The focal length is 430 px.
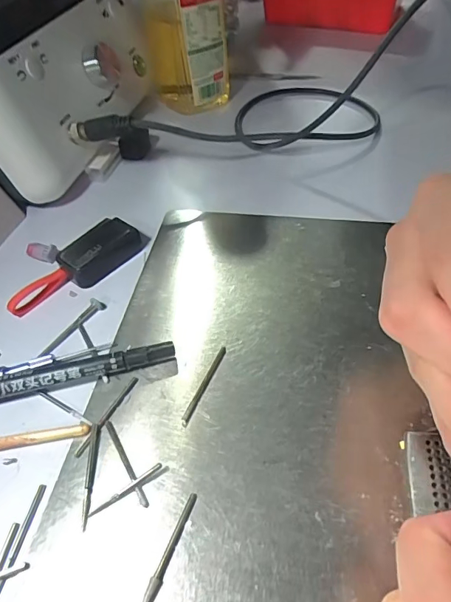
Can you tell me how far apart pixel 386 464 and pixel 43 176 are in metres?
0.27

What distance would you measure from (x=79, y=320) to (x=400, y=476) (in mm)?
181

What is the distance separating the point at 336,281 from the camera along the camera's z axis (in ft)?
0.83

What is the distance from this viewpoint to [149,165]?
0.35 meters

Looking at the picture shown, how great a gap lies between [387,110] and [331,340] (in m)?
0.27

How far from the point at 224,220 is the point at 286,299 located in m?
0.08

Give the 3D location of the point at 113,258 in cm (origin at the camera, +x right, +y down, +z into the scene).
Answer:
(-6.9, -2.6, 26.7)

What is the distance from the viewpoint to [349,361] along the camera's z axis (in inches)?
8.58

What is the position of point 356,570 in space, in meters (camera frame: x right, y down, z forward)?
(0.049, 0.100, 0.161)

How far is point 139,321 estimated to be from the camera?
0.809ft

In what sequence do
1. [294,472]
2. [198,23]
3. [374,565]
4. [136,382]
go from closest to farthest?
1. [374,565]
2. [294,472]
3. [136,382]
4. [198,23]

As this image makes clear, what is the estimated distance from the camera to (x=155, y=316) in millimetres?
248

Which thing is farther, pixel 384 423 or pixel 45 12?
pixel 45 12

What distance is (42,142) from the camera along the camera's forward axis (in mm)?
289

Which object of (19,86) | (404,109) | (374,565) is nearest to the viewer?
(374,565)

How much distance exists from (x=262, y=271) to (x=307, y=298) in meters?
0.03

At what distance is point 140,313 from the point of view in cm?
25.1

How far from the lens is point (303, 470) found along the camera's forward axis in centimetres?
18.5

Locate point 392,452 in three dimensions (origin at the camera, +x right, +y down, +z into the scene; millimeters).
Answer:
(74, 66, 188)

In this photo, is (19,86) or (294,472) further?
(19,86)

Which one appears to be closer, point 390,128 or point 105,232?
point 105,232

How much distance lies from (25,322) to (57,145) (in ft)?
0.42

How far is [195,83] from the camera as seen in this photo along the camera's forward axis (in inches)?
14.91
